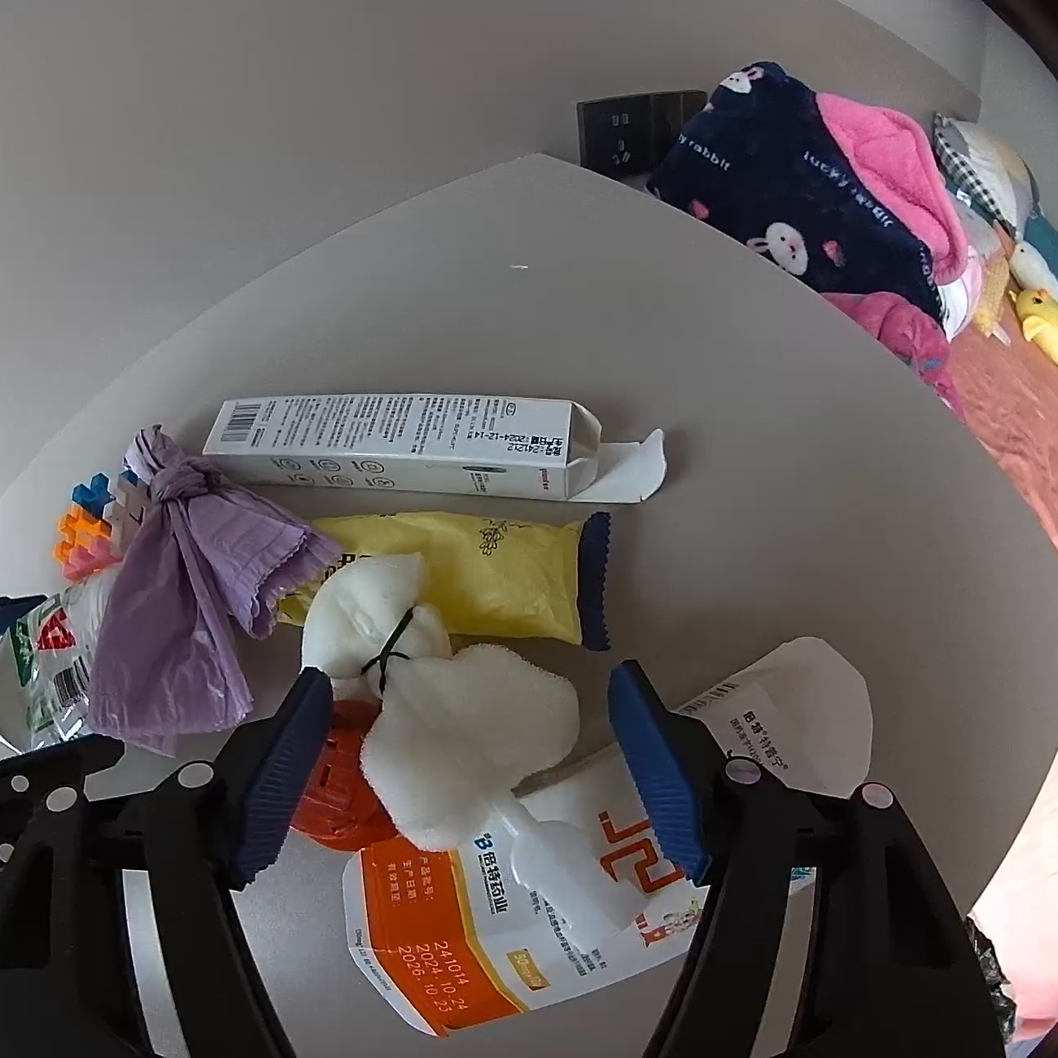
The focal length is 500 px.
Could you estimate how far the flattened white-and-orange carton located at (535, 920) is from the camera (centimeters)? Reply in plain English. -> The flattened white-and-orange carton located at (535, 920) appears at a camera distance of 8.5 centimeters.
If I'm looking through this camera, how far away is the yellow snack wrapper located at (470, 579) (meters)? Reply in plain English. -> The camera is separated from the yellow snack wrapper located at (470, 579) by 0.136 meters.
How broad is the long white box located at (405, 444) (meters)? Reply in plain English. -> The breadth of the long white box located at (405, 444) is about 0.033 meters.
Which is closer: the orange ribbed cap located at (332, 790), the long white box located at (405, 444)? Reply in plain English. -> In the depth comparison of the orange ribbed cap located at (332, 790) and the long white box located at (405, 444), the closer one is the orange ribbed cap.
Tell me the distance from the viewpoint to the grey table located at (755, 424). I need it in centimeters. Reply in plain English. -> The depth of the grey table located at (755, 424) is 16.7 centimeters.
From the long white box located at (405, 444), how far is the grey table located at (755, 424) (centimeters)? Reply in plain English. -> In the real scene, the long white box located at (405, 444) and the grey table located at (755, 424) are separated by 13.2 centimeters, point to point.
